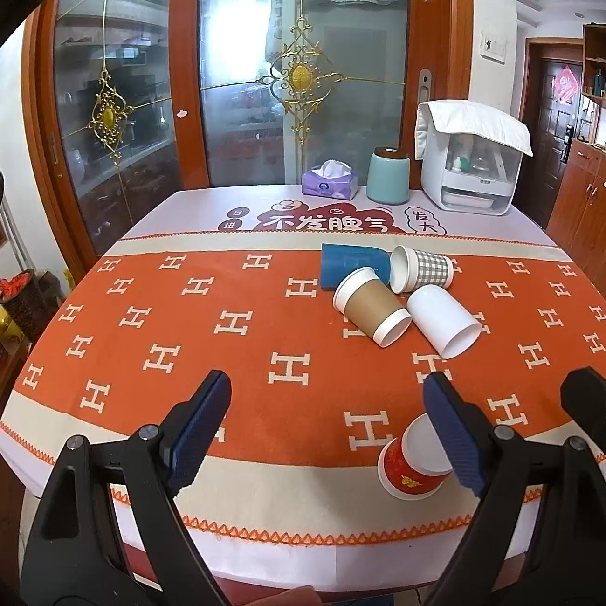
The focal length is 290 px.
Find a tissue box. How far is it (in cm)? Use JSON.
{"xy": [330, 182], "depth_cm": 74.2}
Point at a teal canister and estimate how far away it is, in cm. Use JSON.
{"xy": [388, 175], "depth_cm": 69.7}
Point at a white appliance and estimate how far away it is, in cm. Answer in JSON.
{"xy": [470, 168], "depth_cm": 66.1}
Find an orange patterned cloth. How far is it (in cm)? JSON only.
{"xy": [195, 326], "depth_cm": 39.2}
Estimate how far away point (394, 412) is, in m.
0.303
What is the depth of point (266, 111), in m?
0.740
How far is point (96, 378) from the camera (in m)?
0.301
